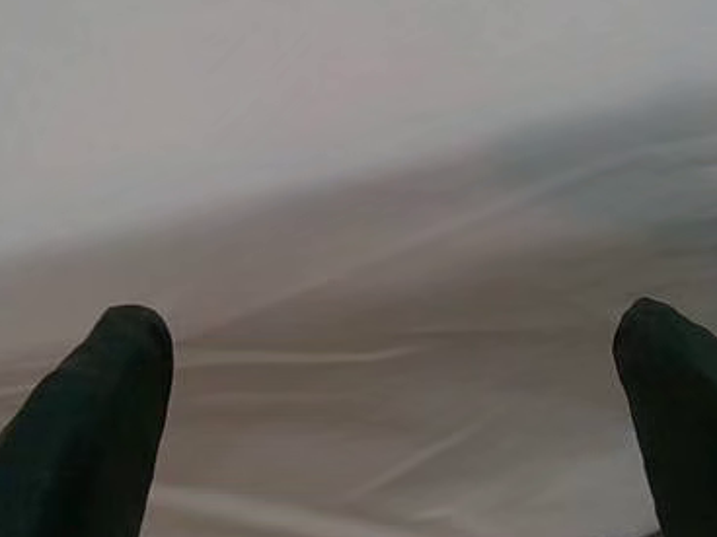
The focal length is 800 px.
Q1. Estimate the camera's range to the spot at pixel <30, 154>.
(a) 22.2 in (b) 10.8 in
A1. b

Q2. What's the distance from my viewpoint to the spot at pixel <73, 497>?
(a) 1.8 in (b) 2.7 in
A2. b

Q3. Between the spot at pixel <295, 411> and the spot at pixel <694, 195>, which is at greater depth?
(a) the spot at pixel <295, 411> (b) the spot at pixel <694, 195>
A3. a

Q4. What's farther from the viewpoint: the spot at pixel <599, 88> or the spot at pixel <176, 45>?
(a) the spot at pixel <599, 88> (b) the spot at pixel <176, 45>
A4. b

Q5. How far back from the lens is the spot at pixel <330, 339>?
(a) 19.3 in (b) 37.7 in (c) 5.0 in (d) 9.9 in
A5. d

Q6. Let me check the distance from the spot at pixel <30, 154> to the spot at pixel <330, 339>.
(a) 2.1 in (b) 4.9 in (c) 3.2 in (d) 7.6 in
A6. b

